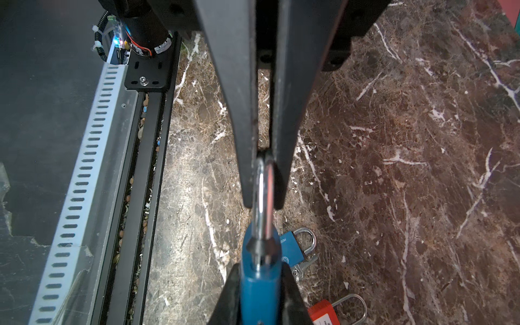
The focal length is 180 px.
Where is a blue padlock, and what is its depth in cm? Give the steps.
Location: (293, 257)
Edge pixels: (288, 232), (304, 258)
Apparent size = sqrt((304 - 288)^2 + (258 - 232)^2) = 31 px
Real size ≈ 4.1 cm
Distance = focal length * real size / apparent size = 180 * 4.1 / 31 = 23.8 cm
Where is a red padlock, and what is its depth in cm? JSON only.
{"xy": [322, 313], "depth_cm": 21.1}
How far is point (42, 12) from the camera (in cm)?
35.8
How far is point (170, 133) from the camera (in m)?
0.295
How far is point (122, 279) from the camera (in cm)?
23.4
